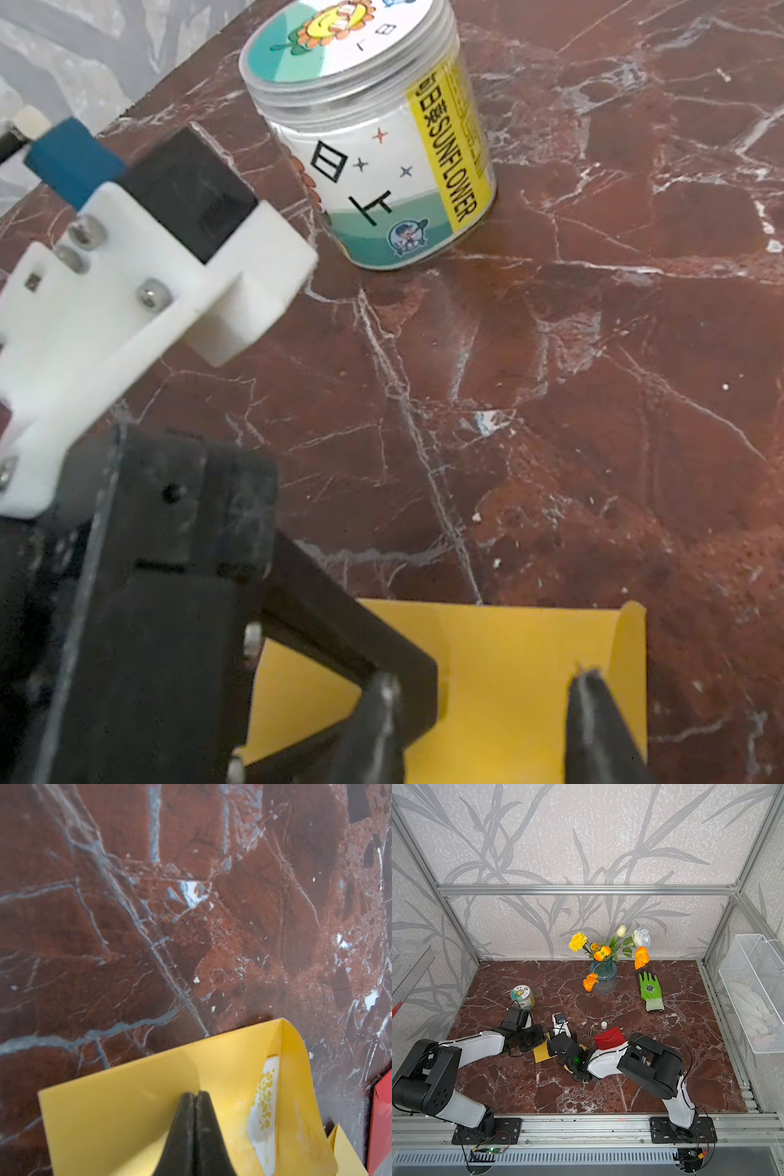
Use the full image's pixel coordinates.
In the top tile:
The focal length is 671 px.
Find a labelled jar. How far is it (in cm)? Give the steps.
Position in the image: (374, 122)
Edges: (298, 163), (464, 71)
Size in pixels = sqrt((464 - 298)^2 + (163 - 71)^2) = 190 px
True size: about 7.2 cm
Distance = focal length * true size / size in pixels = 671 * 7.2 / 190 = 25.4 cm
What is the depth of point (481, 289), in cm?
27.0
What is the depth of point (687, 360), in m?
0.223
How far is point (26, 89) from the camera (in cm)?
46.8
